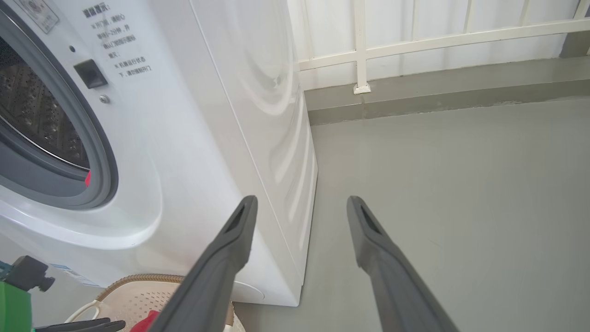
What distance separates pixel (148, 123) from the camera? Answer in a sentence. The camera's distance to pixel (148, 123) comes out to 7.4in.
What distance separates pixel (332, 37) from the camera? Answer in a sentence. The camera's distance to pixel (332, 37) comes out to 34.3in.
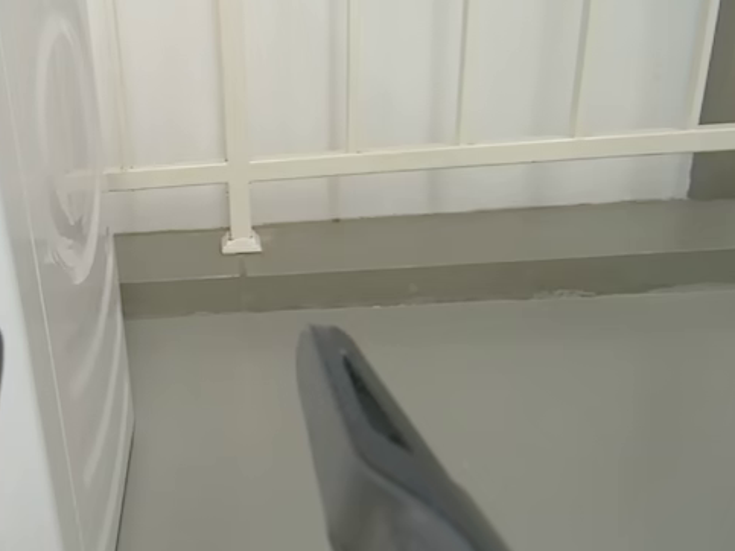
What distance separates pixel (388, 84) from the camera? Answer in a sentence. The camera's distance to pixel (388, 84) comes out to 52.5in.
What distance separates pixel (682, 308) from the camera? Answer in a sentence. The camera's distance to pixel (682, 308) comes out to 51.0in.
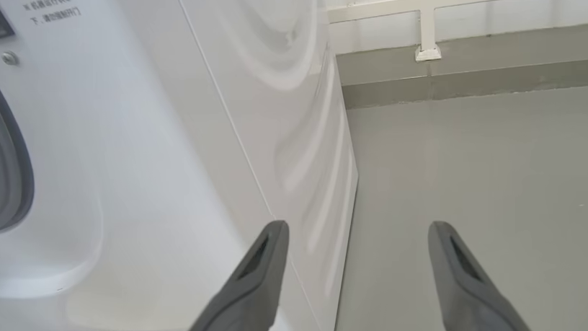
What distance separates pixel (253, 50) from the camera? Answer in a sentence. The camera's distance to pixel (253, 50) comes out to 11.4in.
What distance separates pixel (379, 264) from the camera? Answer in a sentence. The camera's distance to pixel (379, 264) comes out to 21.2in.
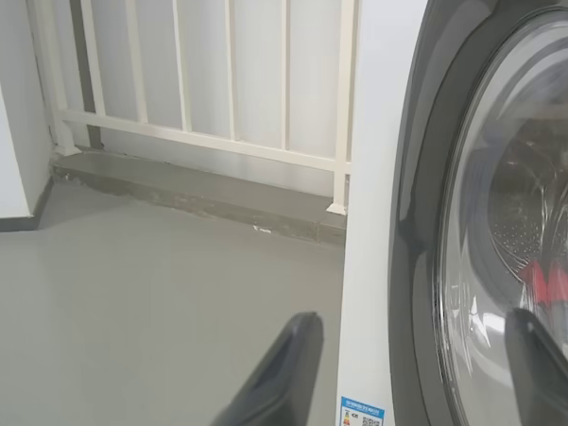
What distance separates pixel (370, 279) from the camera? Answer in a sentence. The camera's distance to pixel (370, 279) comes out to 21.2in.
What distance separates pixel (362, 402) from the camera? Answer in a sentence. The camera's distance to pixel (362, 402) comes out to 24.3in.
